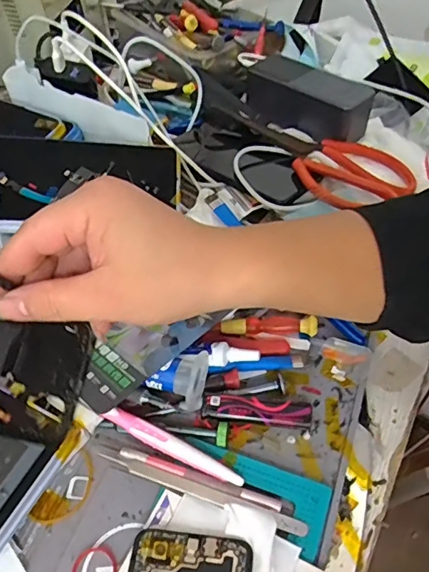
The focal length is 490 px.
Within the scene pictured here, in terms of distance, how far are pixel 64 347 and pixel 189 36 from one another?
17.91 inches

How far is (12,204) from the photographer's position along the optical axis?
44.5 cm

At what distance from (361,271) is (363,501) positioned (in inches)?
6.60

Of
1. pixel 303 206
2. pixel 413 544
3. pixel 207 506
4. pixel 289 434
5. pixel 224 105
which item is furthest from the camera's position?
pixel 413 544

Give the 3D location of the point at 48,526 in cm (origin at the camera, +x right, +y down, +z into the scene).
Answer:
(-11.1, 16.2, 32.3)

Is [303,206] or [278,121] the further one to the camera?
[278,121]

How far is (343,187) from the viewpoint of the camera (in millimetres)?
464

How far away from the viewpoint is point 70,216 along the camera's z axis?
9.78 inches

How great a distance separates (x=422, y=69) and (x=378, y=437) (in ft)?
1.377

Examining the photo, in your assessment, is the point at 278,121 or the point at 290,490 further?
the point at 278,121

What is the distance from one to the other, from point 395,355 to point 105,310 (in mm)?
254

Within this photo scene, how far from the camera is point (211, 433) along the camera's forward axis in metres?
0.348

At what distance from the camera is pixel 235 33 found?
0.619m

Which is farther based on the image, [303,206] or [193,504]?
[303,206]

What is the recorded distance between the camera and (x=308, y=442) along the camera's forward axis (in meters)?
0.349

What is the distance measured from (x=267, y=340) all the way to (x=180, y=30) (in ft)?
1.343

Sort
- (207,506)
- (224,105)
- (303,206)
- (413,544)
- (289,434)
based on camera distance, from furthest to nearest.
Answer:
(413,544) > (224,105) > (303,206) > (289,434) > (207,506)

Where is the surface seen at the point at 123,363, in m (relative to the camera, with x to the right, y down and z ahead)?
(-0.065, 0.057, 0.354)

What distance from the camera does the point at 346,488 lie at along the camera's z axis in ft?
1.088

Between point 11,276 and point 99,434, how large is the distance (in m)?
0.153

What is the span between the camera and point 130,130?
481 mm

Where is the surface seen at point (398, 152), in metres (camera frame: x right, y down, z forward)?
(0.181, -0.131, 0.485)

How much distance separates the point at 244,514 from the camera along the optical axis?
0.309 meters
